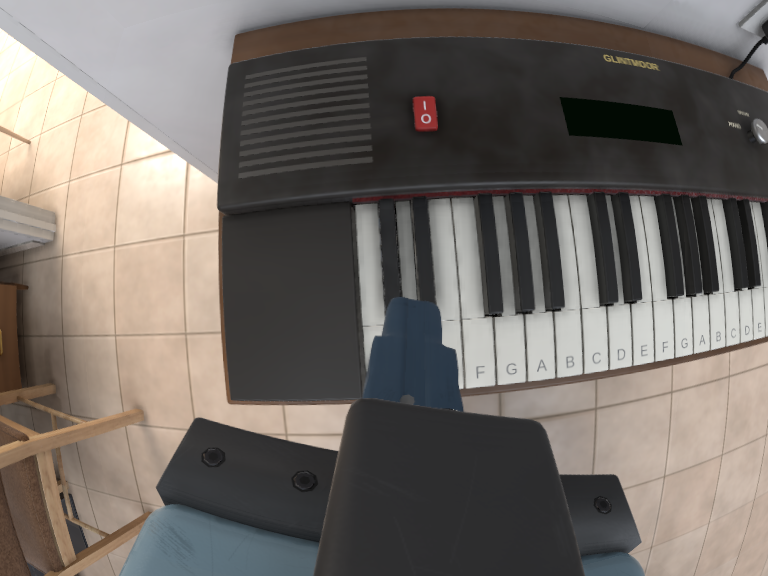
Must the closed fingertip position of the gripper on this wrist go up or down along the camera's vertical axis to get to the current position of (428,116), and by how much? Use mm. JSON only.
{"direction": "up", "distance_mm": 137}

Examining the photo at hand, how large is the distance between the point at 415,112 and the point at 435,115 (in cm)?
1.4

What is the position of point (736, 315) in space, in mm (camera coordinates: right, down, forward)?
(331, 26, 253)

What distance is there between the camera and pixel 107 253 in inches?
42.38

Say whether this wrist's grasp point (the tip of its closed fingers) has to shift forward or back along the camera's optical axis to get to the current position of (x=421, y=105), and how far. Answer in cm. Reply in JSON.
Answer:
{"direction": "forward", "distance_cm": 9.4}

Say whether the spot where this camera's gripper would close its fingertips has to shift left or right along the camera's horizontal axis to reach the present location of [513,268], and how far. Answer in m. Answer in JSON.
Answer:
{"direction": "right", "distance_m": 0.083}

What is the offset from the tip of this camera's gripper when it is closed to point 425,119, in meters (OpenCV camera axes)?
(0.019, -0.135, 0.095)

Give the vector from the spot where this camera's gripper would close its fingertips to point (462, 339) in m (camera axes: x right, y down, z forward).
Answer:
(0.046, 0.020, 0.112)

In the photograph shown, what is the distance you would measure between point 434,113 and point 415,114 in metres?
0.014

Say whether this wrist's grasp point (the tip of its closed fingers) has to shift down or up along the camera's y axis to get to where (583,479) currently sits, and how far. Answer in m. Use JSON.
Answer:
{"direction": "down", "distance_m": 0.025}

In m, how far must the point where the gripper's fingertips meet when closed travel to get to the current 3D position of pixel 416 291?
0.114

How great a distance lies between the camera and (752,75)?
12.92 inches

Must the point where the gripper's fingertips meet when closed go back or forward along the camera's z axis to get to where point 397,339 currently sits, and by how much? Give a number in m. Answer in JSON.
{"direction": "back", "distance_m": 0.035}

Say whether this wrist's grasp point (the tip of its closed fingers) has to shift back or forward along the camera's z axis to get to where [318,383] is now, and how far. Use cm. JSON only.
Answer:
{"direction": "forward", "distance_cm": 10.6}

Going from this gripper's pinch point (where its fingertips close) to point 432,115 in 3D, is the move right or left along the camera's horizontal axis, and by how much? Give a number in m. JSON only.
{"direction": "right", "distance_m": 0.024}

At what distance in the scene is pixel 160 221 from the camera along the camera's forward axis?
1071mm

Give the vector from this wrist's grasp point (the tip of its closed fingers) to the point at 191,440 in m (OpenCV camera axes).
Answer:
(-0.047, 0.013, -0.093)

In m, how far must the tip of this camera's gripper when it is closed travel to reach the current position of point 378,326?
0.114

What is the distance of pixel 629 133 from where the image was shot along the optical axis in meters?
0.251

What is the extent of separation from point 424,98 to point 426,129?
0.023m
